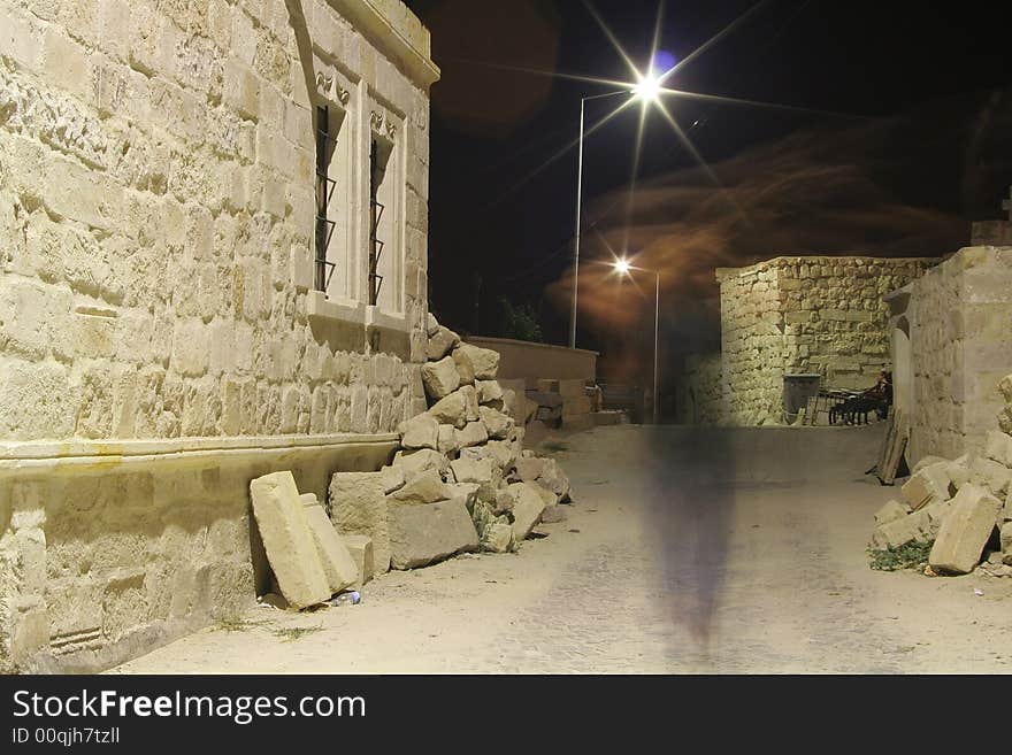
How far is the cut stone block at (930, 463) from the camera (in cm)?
1049.6
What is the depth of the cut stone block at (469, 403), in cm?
1053.9
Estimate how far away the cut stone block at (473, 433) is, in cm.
1033.6
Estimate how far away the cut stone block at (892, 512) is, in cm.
897.7
